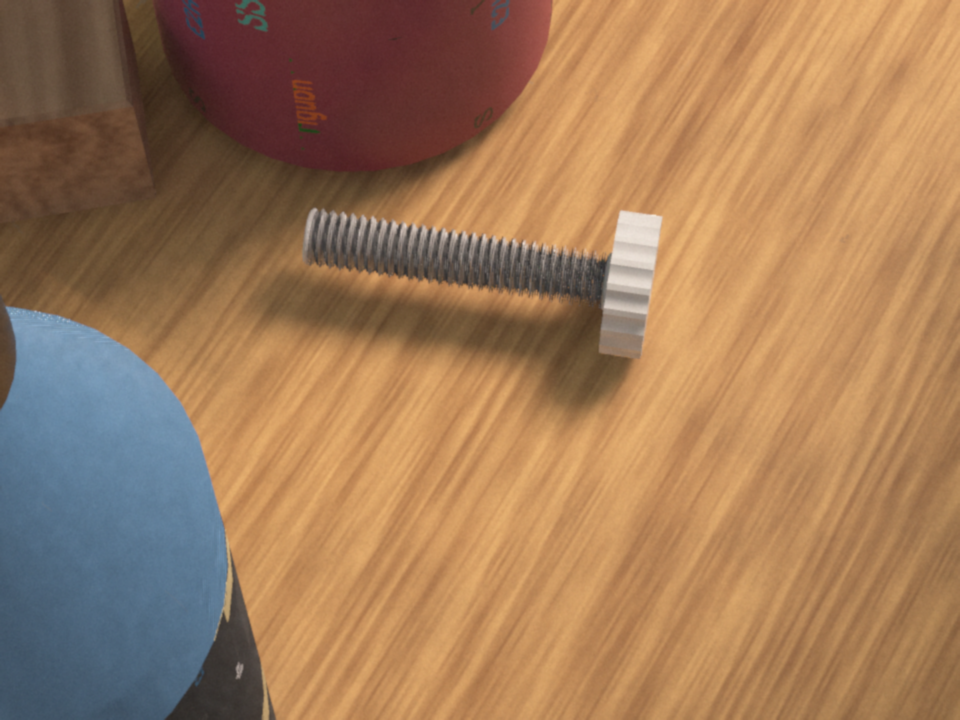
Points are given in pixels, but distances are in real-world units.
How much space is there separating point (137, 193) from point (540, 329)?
89mm

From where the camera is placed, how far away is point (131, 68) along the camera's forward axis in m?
0.463

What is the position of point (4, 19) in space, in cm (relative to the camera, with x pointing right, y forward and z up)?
(-9.5, 45.3, 6.8)

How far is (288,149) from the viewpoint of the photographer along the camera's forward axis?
46.9 cm

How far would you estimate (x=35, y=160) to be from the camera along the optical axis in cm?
45.5

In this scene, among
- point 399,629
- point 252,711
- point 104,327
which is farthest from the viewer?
point 104,327

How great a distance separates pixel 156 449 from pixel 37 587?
0.087 ft

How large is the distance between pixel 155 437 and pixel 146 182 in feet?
0.616

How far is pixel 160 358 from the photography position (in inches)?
18.13

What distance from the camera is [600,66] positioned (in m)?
0.492

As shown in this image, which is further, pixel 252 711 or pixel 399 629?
pixel 399 629

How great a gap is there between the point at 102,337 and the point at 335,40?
0.459 ft

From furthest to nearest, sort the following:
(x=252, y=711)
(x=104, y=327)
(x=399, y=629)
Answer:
(x=104, y=327) → (x=399, y=629) → (x=252, y=711)

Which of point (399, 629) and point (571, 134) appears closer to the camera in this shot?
point (399, 629)

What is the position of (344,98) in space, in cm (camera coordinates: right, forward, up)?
(-2.7, 44.9, 5.2)

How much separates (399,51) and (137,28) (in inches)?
3.38

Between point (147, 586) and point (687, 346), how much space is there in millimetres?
198

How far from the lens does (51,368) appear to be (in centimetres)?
27.4

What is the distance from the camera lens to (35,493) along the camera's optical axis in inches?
10.50

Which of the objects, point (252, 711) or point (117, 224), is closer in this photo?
point (252, 711)

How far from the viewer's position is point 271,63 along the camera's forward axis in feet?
1.449

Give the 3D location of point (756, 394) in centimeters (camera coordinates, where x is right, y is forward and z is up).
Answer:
(5.6, 45.6, -0.7)

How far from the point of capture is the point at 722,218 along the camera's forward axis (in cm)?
47.5
